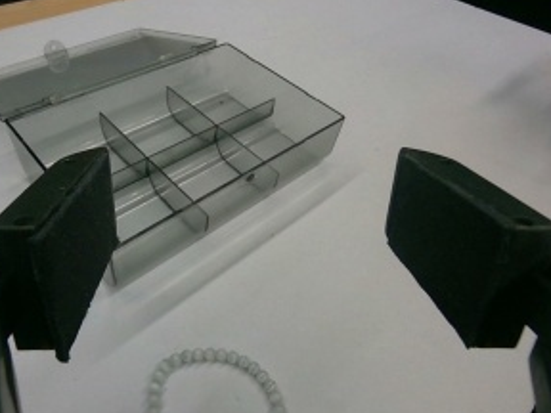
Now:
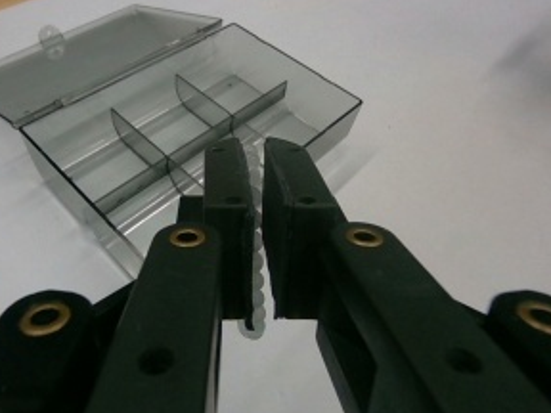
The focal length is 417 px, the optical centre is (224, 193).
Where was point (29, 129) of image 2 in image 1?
[17, 124]
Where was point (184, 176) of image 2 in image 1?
[164, 180]
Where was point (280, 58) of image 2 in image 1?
[268, 75]
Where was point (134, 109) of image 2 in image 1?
[126, 118]
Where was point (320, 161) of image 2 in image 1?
[304, 176]
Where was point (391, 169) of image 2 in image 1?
[374, 187]
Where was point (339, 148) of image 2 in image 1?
[324, 165]
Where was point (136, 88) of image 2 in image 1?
[126, 96]
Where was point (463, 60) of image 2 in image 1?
[456, 92]
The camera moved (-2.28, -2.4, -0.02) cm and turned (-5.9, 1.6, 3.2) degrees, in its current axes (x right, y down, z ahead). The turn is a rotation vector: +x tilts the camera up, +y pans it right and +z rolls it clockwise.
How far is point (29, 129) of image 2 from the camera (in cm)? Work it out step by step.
Match in image 1: (17, 124)
Lens distortion: small
Corrected for the turn = (17, 124) rotated by (5.9, -1.6, -3.2) degrees = (-7, 90)
Disparity in y = 90 − 129 = -39 px
Pixels from centre = 90 − 193 = -103 px
Depth = (focal length × move down − pixels from centre × move ahead) ÷ disparity = (417 × (-2.4) − (-103) × (-0.02)) ÷ (-39) = (-1000.8 − 2.06) ÷ (-39) = -1002.86 ÷ (-39) = 25.7 cm
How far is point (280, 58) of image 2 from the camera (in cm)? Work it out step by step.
Match in image 1: (268, 75)
Lens distortion: small
Corrected for the turn = (268, 75) rotated by (5.9, -1.6, -3.2) degrees = (250, 25)
Disparity in y = 25 − 58 = -33 px
Pixels from centre = 25 − 193 = -168 px
Depth = (focal length × move down − pixels from centre × move ahead) ÷ disparity = (417 × (-2.4) − (-168) × (-0.02)) ÷ (-33) = (-1000.8 − 3.36) ÷ (-33) = -1004.16 ÷ (-33) = 30.4 cm
